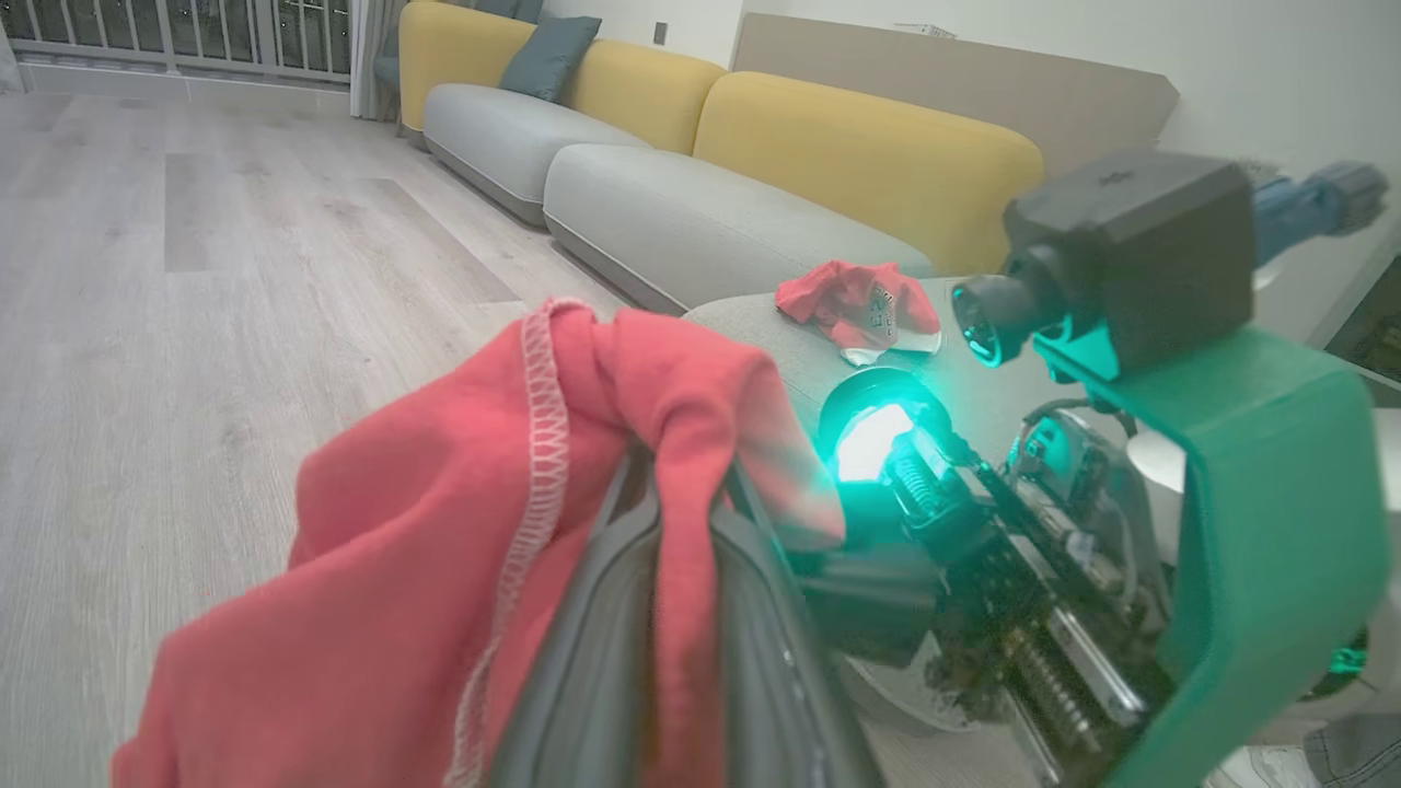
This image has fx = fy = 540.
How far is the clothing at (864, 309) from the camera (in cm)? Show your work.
True span: about 15.6 cm
Edge pixels: (800, 321), (927, 298)
Span in the image = sqrt((927 - 800)^2 + (321 - 298)^2) = 129 px
Distance from the camera = focal length * true span / span in the image = 540 * 15.6 / 129 = 65.3 cm
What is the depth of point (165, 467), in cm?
73.5
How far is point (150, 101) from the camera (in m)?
2.681
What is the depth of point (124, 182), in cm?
163.1
